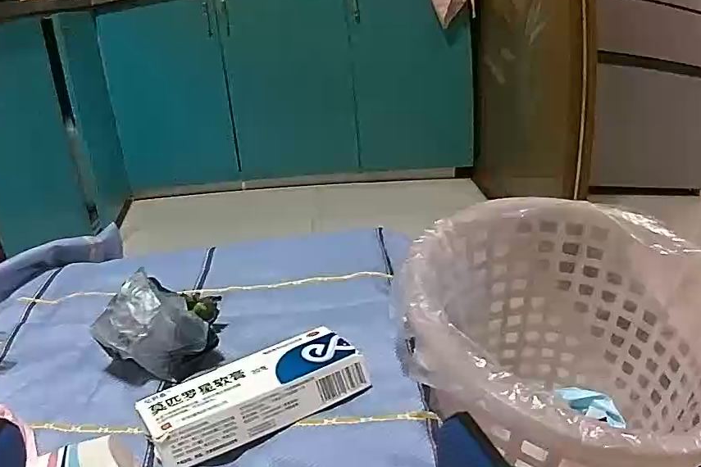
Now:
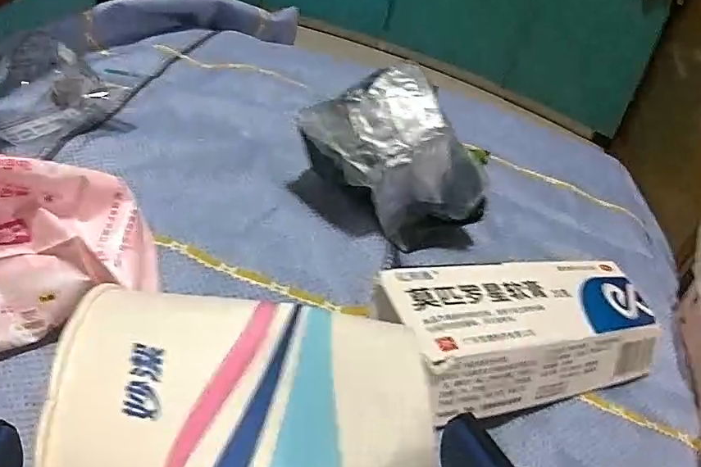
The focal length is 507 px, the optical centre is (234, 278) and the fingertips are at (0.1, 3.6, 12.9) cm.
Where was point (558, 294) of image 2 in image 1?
[257, 371]
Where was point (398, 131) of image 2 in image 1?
[135, 320]
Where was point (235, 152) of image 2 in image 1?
[74, 359]
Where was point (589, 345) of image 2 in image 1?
[280, 392]
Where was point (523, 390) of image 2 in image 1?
[235, 434]
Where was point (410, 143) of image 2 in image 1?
[143, 324]
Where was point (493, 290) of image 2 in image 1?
[205, 387]
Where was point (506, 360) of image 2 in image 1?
[208, 422]
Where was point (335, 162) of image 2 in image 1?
[113, 349]
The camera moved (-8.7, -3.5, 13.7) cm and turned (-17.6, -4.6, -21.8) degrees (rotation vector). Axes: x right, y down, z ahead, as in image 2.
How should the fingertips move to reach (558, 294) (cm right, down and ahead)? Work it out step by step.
Same point in image 1: (257, 371)
Lens distortion: too large to triangulate
Depth by eye ≈ 15.9 cm
Right of the camera ≈ 12.0 cm
Down from the camera ≈ 0.6 cm
From the fingertips = (right, down, depth) − fingertips = (12.0, 0.6, 15.9) − (0.1, 3.6, 12.9) = (11.9, -3.0, 3.0) cm
Between the fingers? no
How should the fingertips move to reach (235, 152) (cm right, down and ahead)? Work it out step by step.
Same point in image 1: (74, 359)
Lens distortion: too large to triangulate
Depth by eye ≈ 23.9 cm
Right of the camera ≈ 0.1 cm
Down from the camera ≈ -6.1 cm
From the fingertips = (right, down, depth) − fingertips = (0.1, -6.1, 23.9) − (0.1, 3.6, 12.9) = (0.0, -9.7, 11.0) cm
Between the fingers? no
